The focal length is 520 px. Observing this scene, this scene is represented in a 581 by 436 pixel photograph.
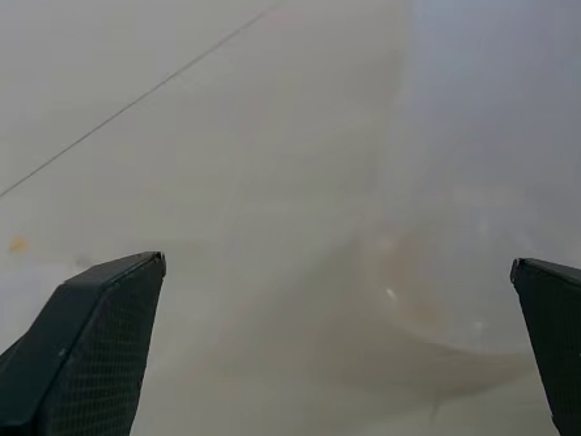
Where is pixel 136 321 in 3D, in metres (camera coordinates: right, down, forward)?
(-0.025, 0.017, 0.085)

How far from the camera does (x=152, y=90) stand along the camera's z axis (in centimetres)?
34.3

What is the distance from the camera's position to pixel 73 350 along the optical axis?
0.063 meters

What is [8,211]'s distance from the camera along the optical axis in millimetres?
280

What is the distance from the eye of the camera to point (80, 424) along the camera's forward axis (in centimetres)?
6.4

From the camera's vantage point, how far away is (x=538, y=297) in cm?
9.1

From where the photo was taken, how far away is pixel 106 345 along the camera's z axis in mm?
71

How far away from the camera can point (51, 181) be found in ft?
0.955

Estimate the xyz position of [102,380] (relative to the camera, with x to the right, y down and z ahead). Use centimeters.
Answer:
(-2.6, 2.2, 7.0)

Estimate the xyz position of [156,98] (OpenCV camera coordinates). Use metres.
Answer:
(-0.085, -0.076, 0.333)

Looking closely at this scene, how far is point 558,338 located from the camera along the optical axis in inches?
3.31

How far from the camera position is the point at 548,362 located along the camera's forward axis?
8.7cm
